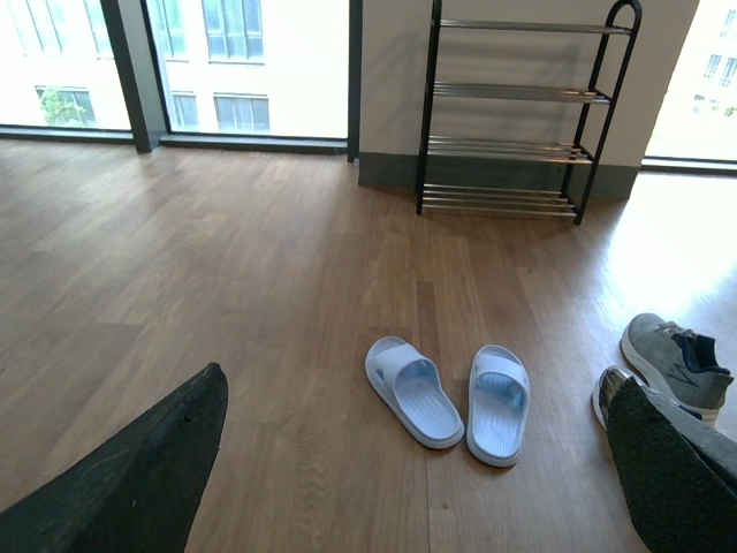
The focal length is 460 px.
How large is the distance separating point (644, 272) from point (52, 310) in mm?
1362

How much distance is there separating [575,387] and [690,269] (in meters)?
0.629

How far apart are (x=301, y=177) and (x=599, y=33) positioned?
1026mm

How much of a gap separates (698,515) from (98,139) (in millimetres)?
2388

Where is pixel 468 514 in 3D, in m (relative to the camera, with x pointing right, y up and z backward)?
(0.132, -0.305, -0.602)

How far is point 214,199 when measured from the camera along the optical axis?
147.9 centimetres

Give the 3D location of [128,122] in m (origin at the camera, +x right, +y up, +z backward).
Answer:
(-1.075, 0.719, -2.045)

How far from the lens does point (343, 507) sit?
60.5 centimetres

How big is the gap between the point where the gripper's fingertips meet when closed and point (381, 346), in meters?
0.739

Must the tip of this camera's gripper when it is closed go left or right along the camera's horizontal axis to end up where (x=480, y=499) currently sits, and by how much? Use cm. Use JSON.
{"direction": "right", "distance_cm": 14.4}

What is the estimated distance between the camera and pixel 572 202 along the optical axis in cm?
151.8

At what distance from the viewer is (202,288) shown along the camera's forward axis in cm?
102.9

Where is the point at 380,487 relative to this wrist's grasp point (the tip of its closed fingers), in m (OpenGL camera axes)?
(0.008, -0.260, -0.529)

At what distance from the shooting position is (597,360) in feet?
2.790

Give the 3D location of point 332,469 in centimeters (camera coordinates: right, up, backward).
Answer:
(-5.1, -26.5, -65.3)

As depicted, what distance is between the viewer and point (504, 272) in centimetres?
111.7

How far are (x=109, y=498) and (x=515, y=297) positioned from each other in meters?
1.024

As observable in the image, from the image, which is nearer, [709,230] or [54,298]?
[54,298]

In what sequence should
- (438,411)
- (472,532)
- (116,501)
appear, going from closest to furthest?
(116,501)
(472,532)
(438,411)

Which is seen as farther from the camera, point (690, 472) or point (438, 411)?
point (438, 411)

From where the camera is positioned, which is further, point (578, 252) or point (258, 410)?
point (578, 252)

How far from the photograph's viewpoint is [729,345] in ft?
2.948

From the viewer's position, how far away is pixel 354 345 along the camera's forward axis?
2.866 feet

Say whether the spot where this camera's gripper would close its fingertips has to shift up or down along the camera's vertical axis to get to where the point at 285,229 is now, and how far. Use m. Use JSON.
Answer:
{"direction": "up", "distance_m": 0.171}

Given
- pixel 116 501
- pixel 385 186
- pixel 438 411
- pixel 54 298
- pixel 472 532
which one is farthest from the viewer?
pixel 385 186

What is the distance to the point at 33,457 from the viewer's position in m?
0.649

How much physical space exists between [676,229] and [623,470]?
154.6cm
